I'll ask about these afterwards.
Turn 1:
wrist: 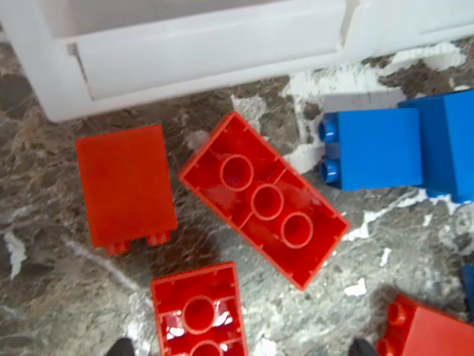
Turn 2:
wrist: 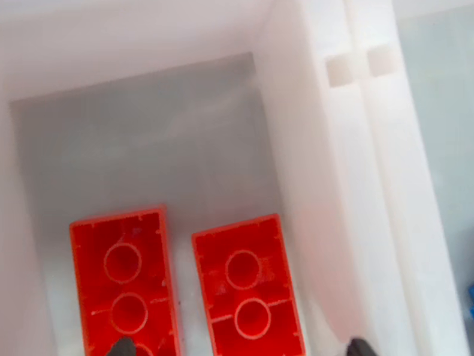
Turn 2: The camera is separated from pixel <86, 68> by 135 mm.
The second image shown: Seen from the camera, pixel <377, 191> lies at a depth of 93 mm.
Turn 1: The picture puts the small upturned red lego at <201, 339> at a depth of 160 mm.
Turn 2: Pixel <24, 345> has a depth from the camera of 142 mm.
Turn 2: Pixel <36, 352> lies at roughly 150 mm from the camera.
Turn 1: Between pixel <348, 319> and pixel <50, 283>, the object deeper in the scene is pixel <348, 319>.
